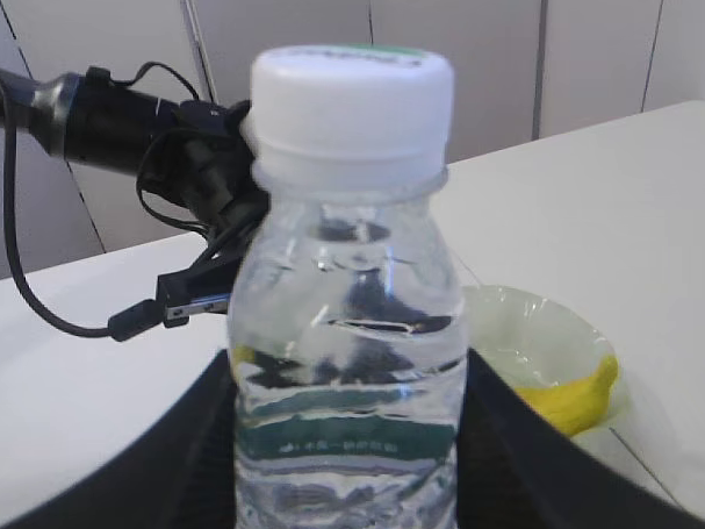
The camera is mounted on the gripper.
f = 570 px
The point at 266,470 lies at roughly 3.5 inches from the camera.
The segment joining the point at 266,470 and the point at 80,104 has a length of 13.7 inches.
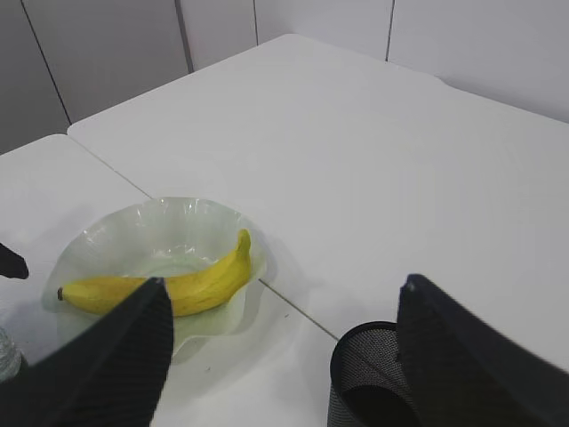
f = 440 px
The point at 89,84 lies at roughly 55.7 inches from the camera.
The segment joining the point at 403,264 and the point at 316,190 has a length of 6.8 inches.
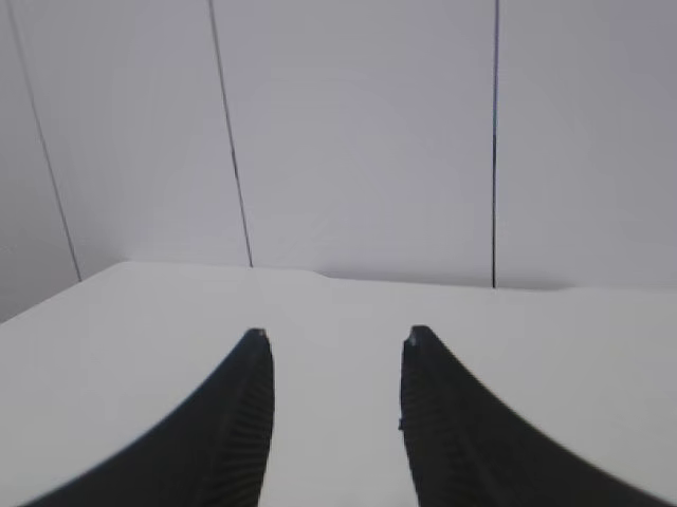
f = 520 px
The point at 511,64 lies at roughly 24.8 inches from the camera.
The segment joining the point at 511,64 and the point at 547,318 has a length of 12.2 inches.
